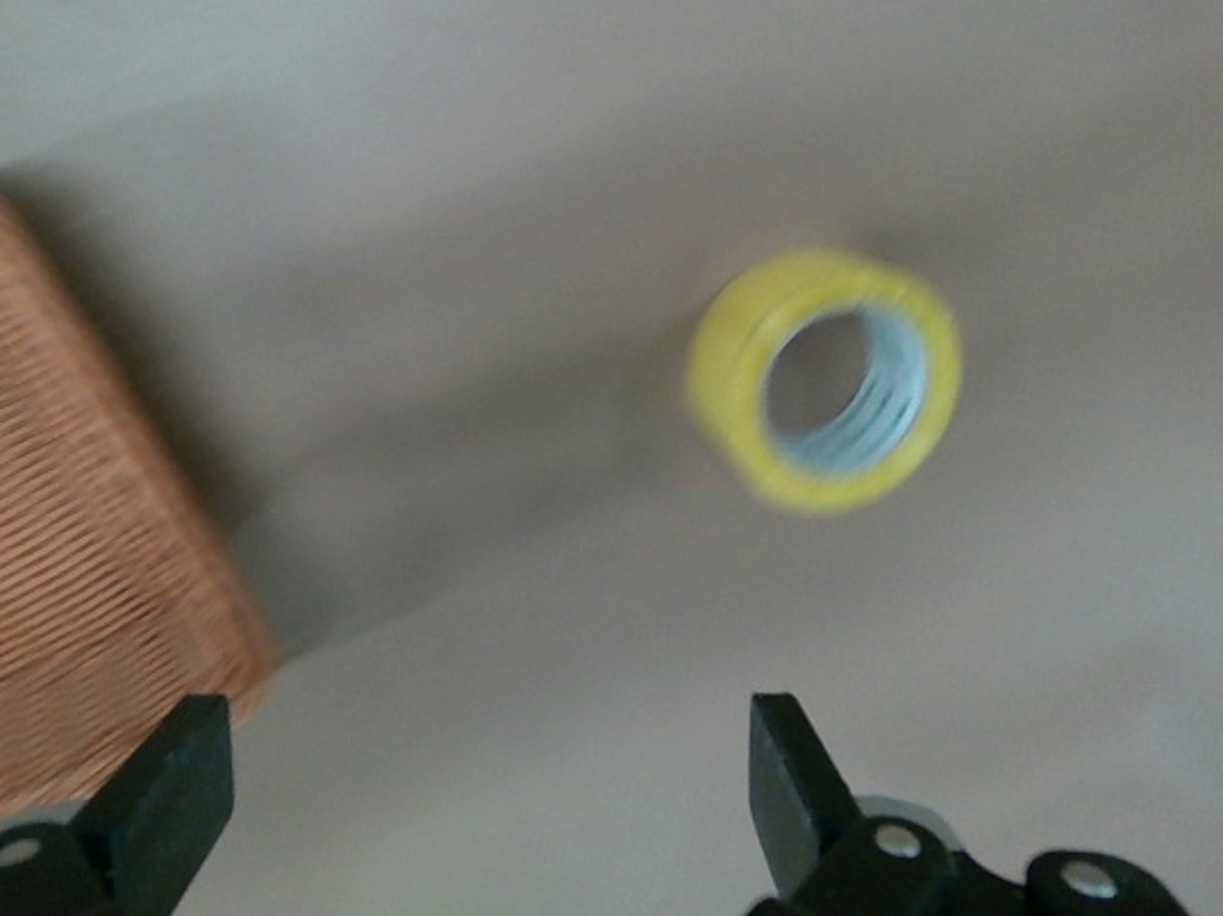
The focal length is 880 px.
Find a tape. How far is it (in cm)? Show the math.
Position in the image: (837, 467)
Edge pixels: (695, 340), (947, 424)
Apparent span = √((947 - 695)² + (424 - 340)²) = 266 px
True span ≈ 12.2 cm
Depth = focal length × true span / apparent span = 880 × 12.2 / 266 = 40.4 cm
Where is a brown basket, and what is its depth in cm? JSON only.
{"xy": [28, 592], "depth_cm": 38.3}
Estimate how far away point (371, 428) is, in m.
0.392
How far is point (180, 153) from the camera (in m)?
0.346
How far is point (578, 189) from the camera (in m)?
0.379
